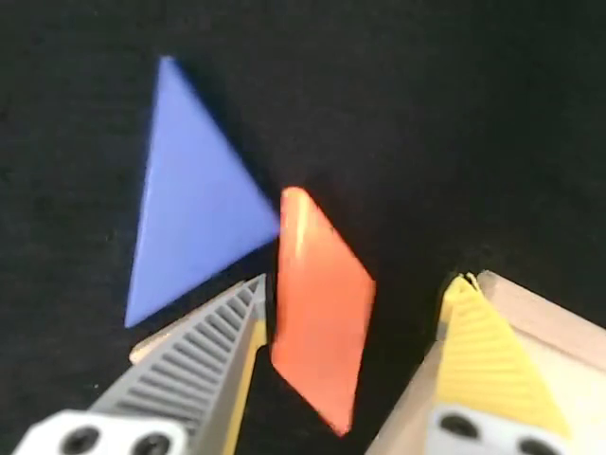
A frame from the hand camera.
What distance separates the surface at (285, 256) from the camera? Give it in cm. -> About 10.7 centimeters.
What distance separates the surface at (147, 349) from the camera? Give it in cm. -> About 11.3 centimeters.
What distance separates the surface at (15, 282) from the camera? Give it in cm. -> About 10.7 centimeters.
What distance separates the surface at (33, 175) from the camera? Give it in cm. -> About 10.1 centimeters.
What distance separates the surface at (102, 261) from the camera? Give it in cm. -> About 10.7 centimeters.
